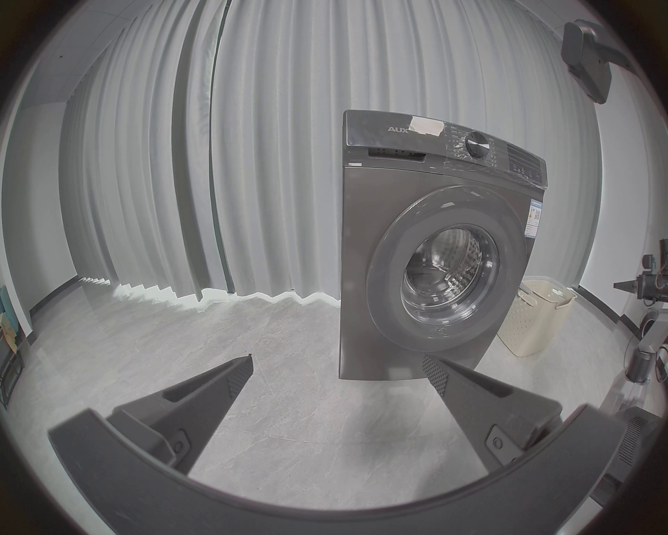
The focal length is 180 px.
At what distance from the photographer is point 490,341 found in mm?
517

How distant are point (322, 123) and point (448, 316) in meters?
0.962

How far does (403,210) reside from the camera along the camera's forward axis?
1.199 ft

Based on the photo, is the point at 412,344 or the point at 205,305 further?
the point at 205,305

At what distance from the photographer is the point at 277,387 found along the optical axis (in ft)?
1.953

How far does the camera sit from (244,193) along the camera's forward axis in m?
0.869

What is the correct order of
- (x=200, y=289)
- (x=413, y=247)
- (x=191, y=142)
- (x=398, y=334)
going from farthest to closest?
(x=200, y=289) → (x=191, y=142) → (x=398, y=334) → (x=413, y=247)

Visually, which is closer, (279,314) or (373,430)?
(373,430)

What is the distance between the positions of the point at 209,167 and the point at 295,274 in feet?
2.577

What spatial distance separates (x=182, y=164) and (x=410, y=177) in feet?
3.667

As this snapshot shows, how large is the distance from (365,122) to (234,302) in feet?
3.963

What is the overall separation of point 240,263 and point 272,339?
1.693ft

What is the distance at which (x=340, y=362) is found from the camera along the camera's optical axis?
1.901ft

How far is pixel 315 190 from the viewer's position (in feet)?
2.850

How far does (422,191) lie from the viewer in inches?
13.54

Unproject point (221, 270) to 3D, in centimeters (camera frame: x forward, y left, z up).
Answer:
(104.5, 71.5, -1.8)

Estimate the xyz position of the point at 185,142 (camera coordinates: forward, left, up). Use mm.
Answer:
(678, 797, 676)

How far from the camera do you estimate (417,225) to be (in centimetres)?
37.8

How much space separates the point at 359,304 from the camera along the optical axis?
1.544 ft

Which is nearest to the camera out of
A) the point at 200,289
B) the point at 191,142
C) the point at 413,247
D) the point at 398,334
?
the point at 413,247

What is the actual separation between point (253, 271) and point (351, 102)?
1088 millimetres

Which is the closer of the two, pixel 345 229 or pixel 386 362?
pixel 345 229

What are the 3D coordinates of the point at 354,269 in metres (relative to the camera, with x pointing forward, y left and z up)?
(0.432, -0.051, -0.006)
